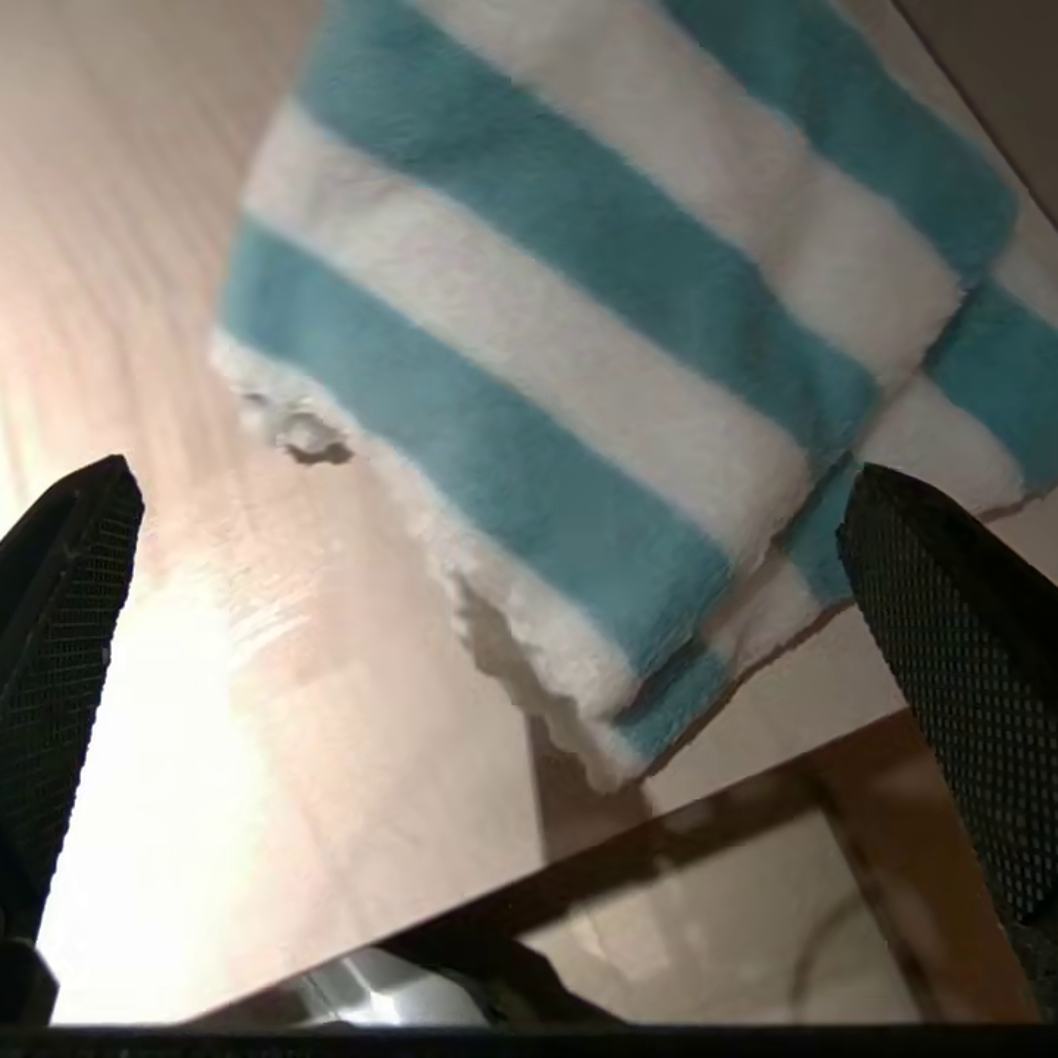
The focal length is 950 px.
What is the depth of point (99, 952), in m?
0.260
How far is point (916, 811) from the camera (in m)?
0.236
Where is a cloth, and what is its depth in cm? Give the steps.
Position in the image: (594, 366)
Opposite edges: (408, 525), (892, 57)
Apparent span = sqrt((892 - 408)^2 + (525 - 57)^2) = 673 px
Real span: about 15.9 cm
Distance from the camera = focal length * real span / apparent span = 950 * 15.9 / 673 = 22.4 cm
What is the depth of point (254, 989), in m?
0.252
